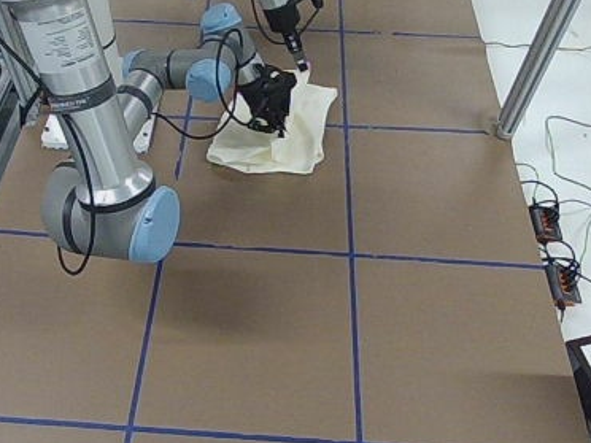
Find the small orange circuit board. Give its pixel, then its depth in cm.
(545, 219), 138.0 cm
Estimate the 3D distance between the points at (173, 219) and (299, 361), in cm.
38.3
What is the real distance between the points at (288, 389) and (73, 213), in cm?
49.1
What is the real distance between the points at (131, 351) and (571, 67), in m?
1.573
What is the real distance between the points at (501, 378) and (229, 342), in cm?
50.6
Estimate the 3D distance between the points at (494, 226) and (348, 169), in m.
0.348
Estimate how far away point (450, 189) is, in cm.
134.9
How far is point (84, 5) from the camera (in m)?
0.683
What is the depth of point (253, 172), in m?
1.367
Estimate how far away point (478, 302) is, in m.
1.177
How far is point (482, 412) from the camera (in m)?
1.039
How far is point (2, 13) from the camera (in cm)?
124.8
